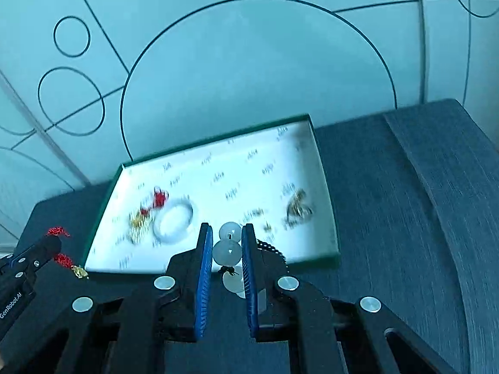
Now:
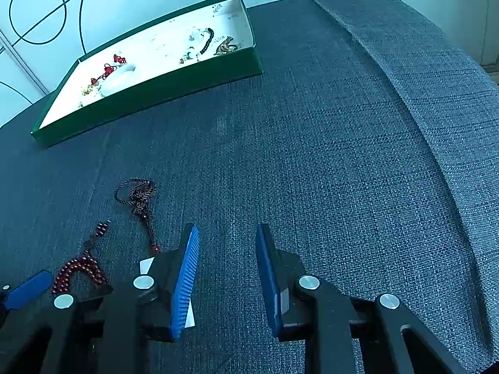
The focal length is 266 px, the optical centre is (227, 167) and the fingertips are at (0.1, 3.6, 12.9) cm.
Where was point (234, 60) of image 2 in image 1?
[314, 259]
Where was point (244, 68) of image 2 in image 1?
[323, 263]
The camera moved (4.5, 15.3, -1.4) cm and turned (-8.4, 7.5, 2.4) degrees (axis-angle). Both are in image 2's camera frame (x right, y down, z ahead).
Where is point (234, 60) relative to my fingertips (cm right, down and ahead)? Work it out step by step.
In image 1: (314, 259)
Lens distortion: too large to triangulate
Estimated depth ~ 25.1 cm
Right of the camera ~ 0.7 cm
Down from the camera ~ -10.6 cm
Offset = (right, down, depth) - fingertips = (0.7, -10.6, 25.1) - (0.1, 3.6, 12.9) = (0.6, -14.2, 12.2) cm
Between the fingers? no
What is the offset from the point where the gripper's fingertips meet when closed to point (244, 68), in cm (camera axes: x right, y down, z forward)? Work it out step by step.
In image 1: (323, 263)
Lens distortion: too large to triangulate
Estimated depth ~ 26.0 cm
Right of the camera ~ 1.8 cm
Down from the camera ~ -10.1 cm
Offset = (right, down, depth) - fingertips = (1.8, -10.1, 26.0) - (0.1, 3.6, 12.9) = (1.7, -13.7, 13.1) cm
Between the fingers? no
